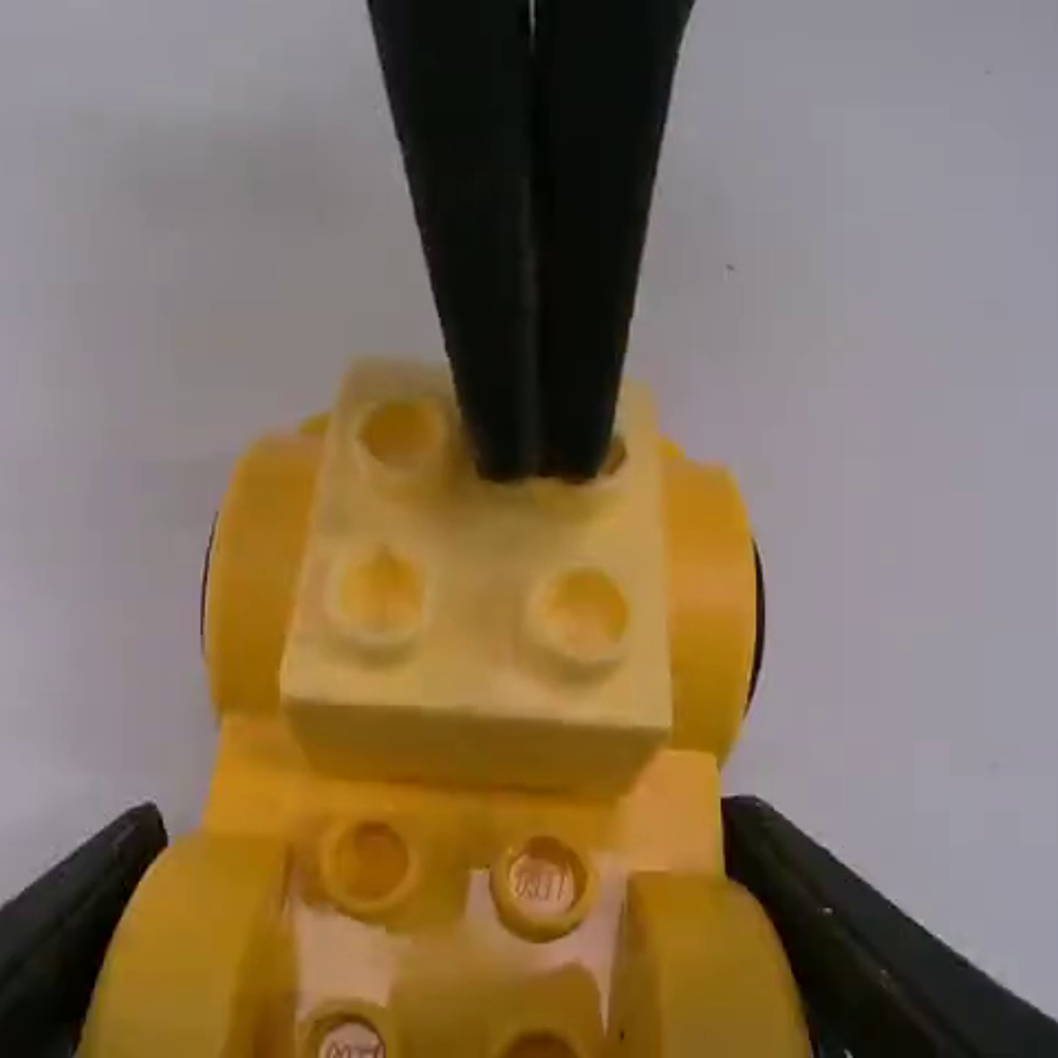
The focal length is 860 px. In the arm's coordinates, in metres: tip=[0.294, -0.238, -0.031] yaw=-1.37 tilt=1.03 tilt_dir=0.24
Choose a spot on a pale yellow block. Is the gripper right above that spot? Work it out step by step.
Pale yellow block: pixel (477, 702)
Where the gripper would land: (444, 849)
Offset right in the picture ≈ 0.005 m
Offset up in the picture ≈ 0.003 m
Picture right, in the arm's axes = (cos(yaw), sin(yaw)) = (cos(-1.37), sin(-1.37)) = (0.199, -0.980)
Picture up, in the arm's axes = (-sin(yaw), cos(yaw)) = (0.980, 0.199)
Move = offset right × picture right + offset up × picture up = 0.005 × (0.199, -0.980) + 0.003 × (0.980, 0.199) = (0.004, -0.004) m
New position = tip + move = (0.294, -0.238) + (0.004, -0.004) = (0.298, -0.242) m
Distance to move = √(0.004² + (-0.004)²) = 0.006 m
Lined up (within 0.02 m)? 0.006 < 0.02, so yes
